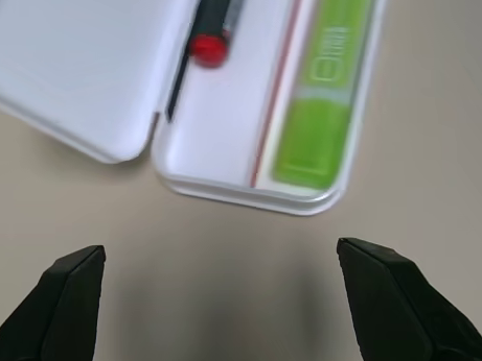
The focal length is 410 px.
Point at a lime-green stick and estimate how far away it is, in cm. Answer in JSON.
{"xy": [311, 148], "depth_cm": 18.0}
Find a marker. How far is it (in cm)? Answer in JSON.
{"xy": [221, 5], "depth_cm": 19.2}
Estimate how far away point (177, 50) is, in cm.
19.5
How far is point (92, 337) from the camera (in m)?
0.11
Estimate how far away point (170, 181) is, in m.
0.19
